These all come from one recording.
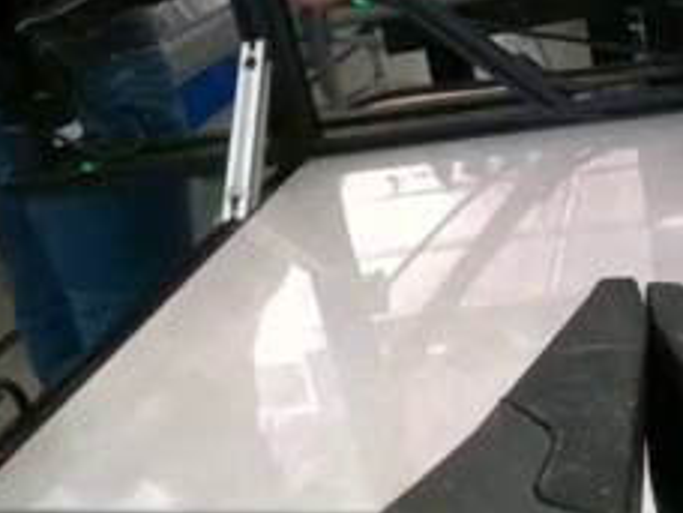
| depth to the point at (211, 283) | 67 centimeters |
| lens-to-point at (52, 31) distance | 89 centimeters |
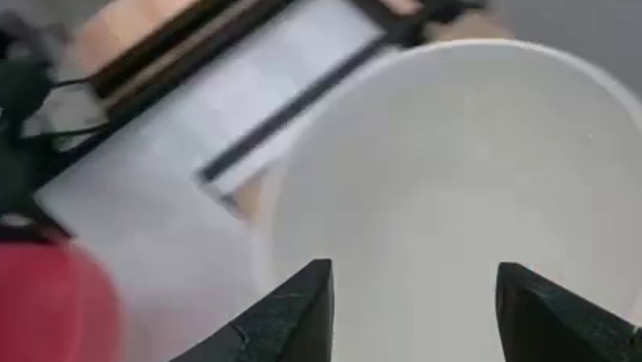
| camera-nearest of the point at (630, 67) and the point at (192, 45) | the point at (192, 45) |
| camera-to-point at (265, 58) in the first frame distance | 80 centimeters |
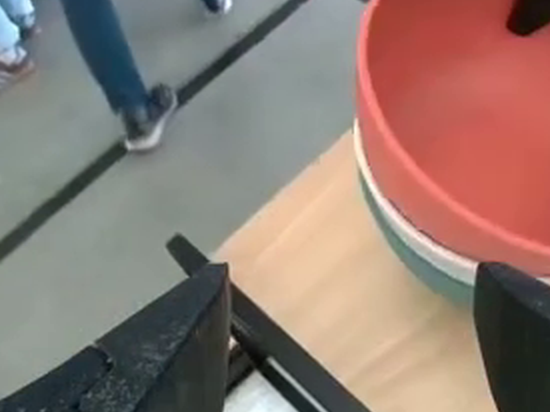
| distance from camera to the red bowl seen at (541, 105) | 31 centimeters |
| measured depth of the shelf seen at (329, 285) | 36 centimeters |
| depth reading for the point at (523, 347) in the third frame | 9 centimeters |
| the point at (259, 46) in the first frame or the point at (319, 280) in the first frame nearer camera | the point at (319, 280) in the first frame |
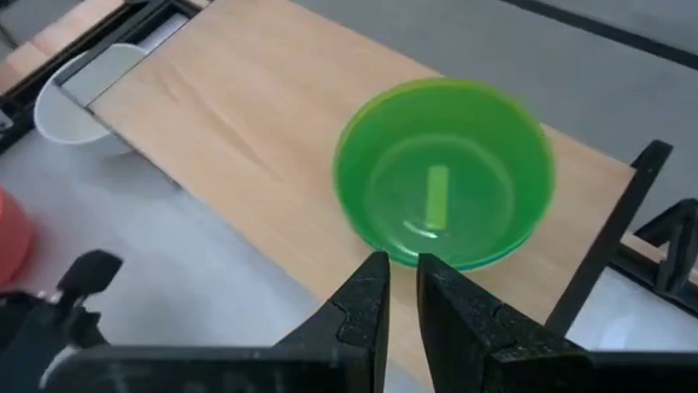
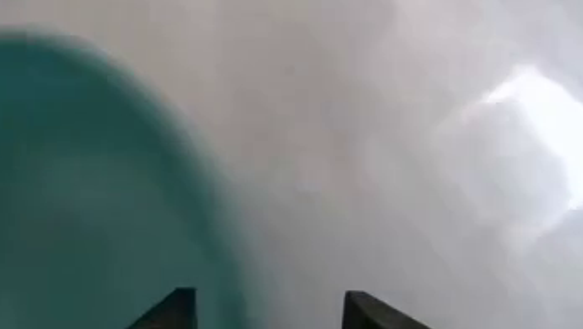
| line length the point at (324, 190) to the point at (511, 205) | 5 centimeters |
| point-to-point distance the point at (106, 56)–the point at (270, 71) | 7 centimeters |
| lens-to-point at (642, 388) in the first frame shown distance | 8 centimeters |
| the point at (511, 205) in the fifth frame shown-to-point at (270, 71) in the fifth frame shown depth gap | 3 centimeters |
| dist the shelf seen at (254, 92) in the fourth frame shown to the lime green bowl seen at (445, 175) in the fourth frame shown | 20 centimeters |
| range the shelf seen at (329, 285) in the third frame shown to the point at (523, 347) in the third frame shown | 28 centimeters |
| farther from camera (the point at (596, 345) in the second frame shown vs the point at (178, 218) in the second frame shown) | the point at (178, 218) in the second frame shown |
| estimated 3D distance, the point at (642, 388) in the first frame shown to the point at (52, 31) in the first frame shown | 87 centimeters |
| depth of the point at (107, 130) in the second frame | 58 centimeters |
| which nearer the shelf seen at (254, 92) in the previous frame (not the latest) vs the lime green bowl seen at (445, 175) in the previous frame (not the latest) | the lime green bowl |
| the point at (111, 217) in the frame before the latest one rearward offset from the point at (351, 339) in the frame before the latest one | 44 centimeters |
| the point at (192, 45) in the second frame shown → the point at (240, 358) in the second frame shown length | 56 centimeters |
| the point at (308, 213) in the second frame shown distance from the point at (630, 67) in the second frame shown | 131 centimeters |
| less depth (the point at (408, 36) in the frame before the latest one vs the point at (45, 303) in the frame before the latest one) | the point at (45, 303) in the frame before the latest one |
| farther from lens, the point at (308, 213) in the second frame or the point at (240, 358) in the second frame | the point at (308, 213) in the second frame |
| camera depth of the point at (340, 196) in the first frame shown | 76 centimeters |
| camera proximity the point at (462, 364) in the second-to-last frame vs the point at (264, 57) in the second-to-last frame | the point at (462, 364) in the second-to-last frame |
